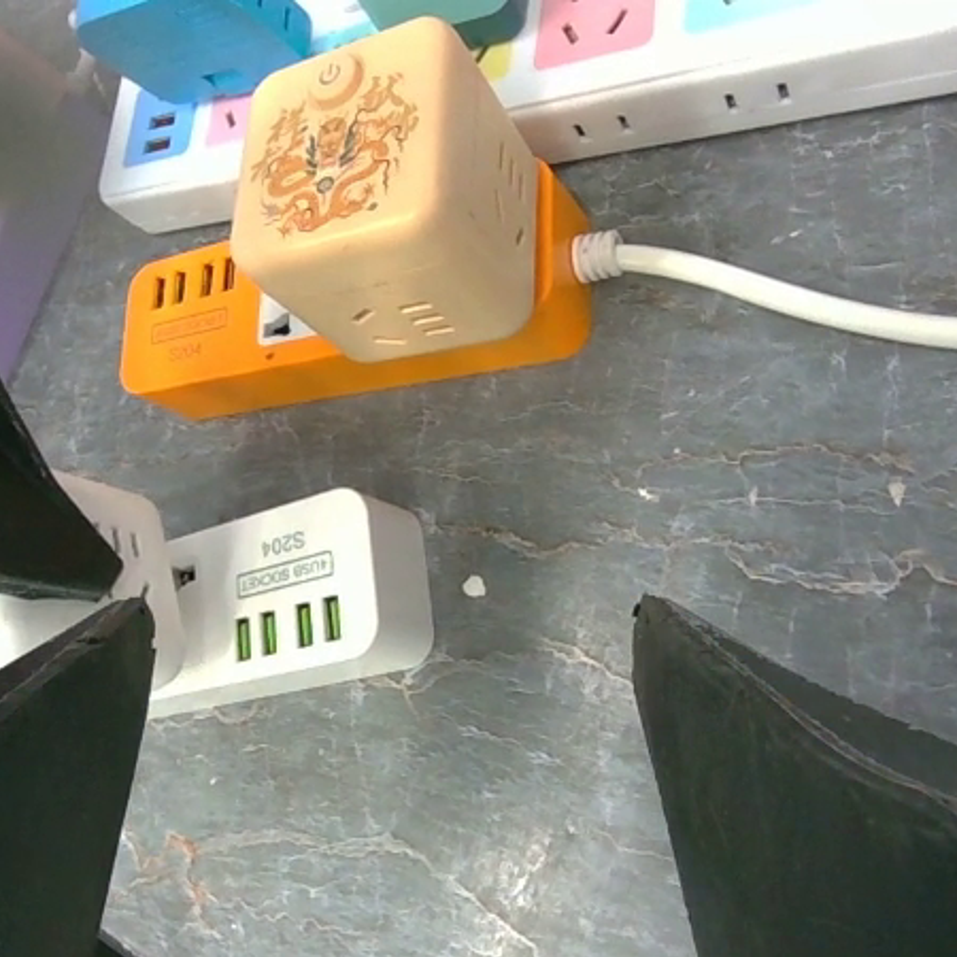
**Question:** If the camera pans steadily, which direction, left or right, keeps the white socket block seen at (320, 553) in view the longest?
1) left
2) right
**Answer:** 1

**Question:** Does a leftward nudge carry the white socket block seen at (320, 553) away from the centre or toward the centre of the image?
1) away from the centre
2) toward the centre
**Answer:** 1

